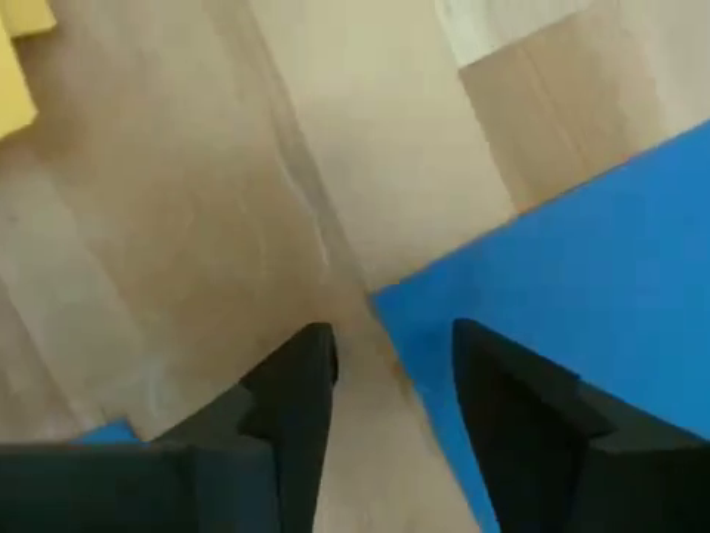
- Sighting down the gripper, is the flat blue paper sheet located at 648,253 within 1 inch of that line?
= No
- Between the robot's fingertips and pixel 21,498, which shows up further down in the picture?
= Pixel 21,498
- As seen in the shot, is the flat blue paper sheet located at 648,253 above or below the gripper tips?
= Above
